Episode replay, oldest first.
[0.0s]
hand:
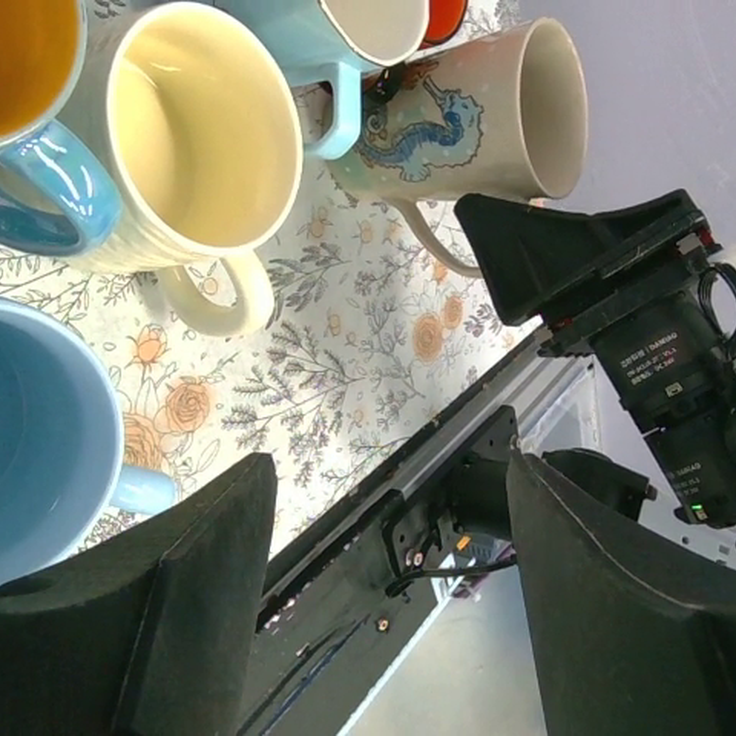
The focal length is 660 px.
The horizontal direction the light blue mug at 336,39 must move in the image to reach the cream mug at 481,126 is right.
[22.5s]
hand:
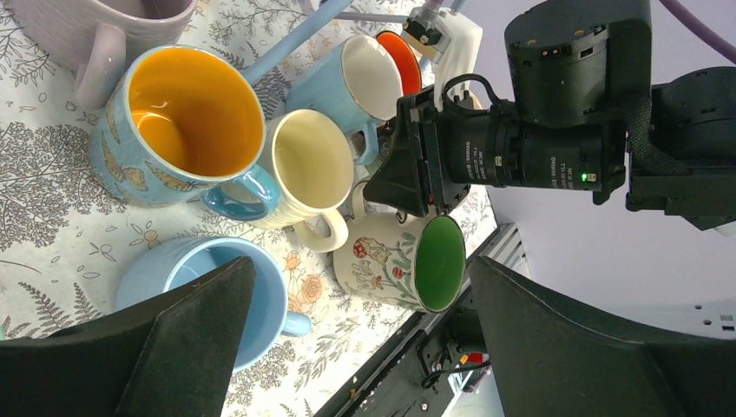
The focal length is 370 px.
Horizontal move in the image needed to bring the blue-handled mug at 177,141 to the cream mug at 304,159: right.
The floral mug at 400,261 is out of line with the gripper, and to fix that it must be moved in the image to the left.
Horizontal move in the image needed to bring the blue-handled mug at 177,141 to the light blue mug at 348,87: right.
